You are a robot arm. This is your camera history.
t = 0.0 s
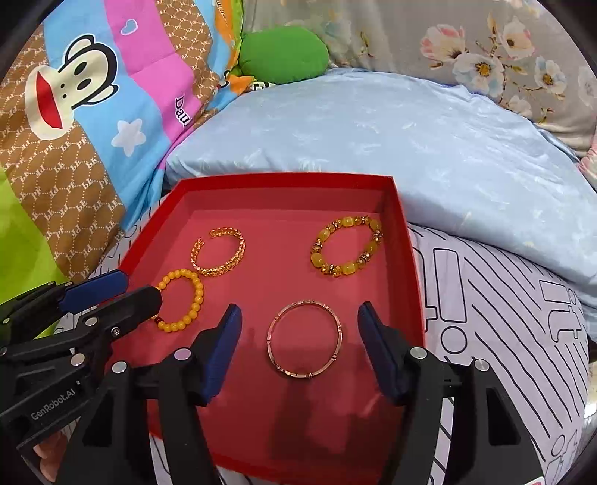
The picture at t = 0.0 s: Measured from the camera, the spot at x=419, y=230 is 218 mm away.
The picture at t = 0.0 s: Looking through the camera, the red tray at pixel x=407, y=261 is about 149 mm away.
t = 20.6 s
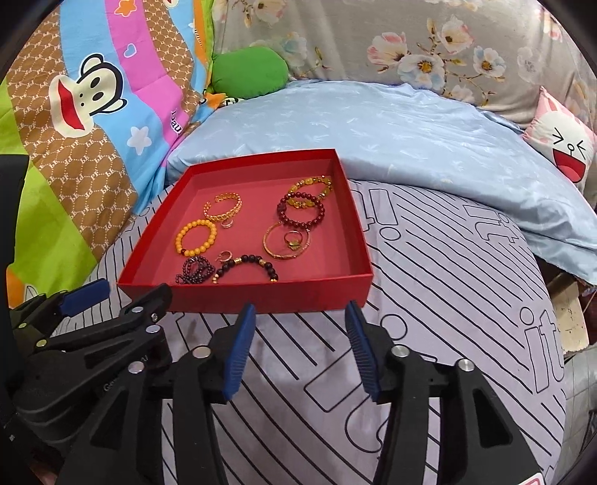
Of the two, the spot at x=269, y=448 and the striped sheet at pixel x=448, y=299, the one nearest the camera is the spot at x=269, y=448.
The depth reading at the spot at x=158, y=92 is 370 mm.
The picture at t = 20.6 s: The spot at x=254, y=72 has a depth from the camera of 723 mm.
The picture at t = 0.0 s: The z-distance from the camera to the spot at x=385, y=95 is 467 mm.
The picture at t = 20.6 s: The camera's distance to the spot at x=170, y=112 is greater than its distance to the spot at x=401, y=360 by 338 mm.
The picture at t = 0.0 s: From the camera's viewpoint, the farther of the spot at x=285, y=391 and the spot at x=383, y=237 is the spot at x=383, y=237.
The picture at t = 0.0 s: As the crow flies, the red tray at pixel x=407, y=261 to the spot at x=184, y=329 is 185 mm.
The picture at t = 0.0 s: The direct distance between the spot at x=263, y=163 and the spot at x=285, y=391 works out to 244 mm.
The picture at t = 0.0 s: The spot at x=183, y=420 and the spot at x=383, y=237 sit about 212 mm from each other.
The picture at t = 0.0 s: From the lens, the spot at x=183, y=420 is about 45 mm away.
